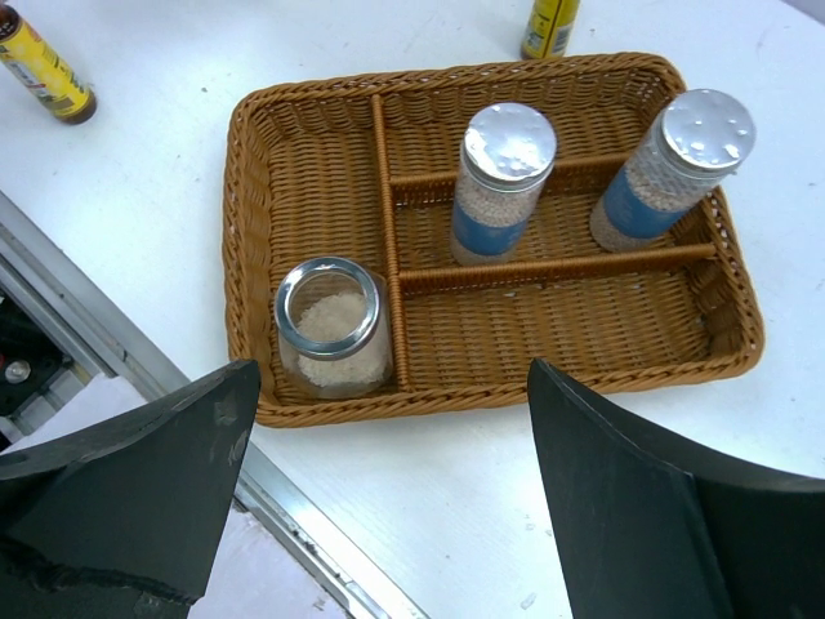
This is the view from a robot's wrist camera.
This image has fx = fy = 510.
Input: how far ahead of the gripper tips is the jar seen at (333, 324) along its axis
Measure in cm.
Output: approx. 12.4 cm
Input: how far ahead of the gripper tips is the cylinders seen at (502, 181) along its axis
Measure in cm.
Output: approx. 17.6 cm
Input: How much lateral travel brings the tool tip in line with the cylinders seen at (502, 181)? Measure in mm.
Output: 59 mm to the right
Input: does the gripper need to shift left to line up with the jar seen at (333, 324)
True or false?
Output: true
